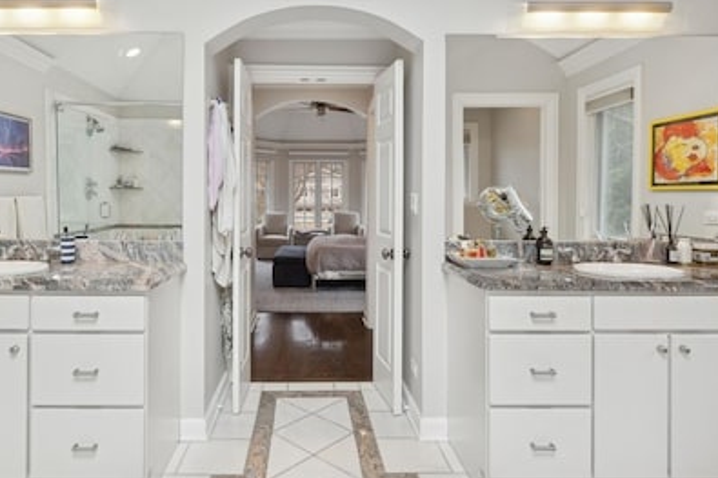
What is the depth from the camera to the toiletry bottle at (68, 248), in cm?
265.6
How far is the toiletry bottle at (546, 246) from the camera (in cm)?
272.4
